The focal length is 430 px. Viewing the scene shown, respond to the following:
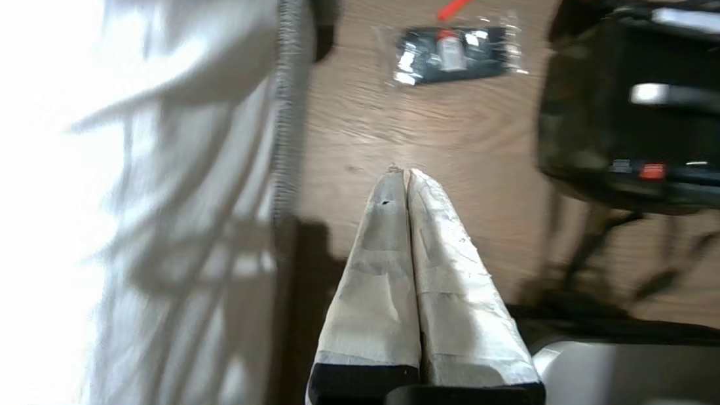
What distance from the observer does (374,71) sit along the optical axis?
2.162 ft

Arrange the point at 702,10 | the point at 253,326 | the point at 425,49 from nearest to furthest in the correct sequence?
the point at 253,326 → the point at 702,10 → the point at 425,49

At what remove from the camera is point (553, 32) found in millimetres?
664

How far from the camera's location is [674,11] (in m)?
0.499

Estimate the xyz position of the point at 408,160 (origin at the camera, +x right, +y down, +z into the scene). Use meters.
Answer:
(0.076, -0.066, 0.668)

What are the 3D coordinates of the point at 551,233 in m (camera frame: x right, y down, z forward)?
(0.309, 0.050, 0.680)

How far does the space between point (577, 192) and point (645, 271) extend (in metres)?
0.175

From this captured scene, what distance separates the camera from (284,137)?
1.080 feet

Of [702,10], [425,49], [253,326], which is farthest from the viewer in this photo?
[425,49]

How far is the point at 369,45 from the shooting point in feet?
2.158

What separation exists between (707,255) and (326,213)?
63.2 centimetres

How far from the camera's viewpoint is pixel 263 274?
0.284m

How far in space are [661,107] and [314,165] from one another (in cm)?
47.1

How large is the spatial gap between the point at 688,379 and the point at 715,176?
0.876 feet

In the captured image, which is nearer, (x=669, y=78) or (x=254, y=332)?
(x=254, y=332)

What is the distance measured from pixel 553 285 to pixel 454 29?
0.435 meters

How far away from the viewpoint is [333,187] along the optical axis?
66.0 cm

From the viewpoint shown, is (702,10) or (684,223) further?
(684,223)

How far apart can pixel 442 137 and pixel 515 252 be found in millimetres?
218

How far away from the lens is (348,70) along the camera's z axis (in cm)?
65.7

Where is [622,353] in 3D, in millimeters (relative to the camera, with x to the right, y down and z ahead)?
(268, 154, 427)

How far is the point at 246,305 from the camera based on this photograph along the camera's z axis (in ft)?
0.881
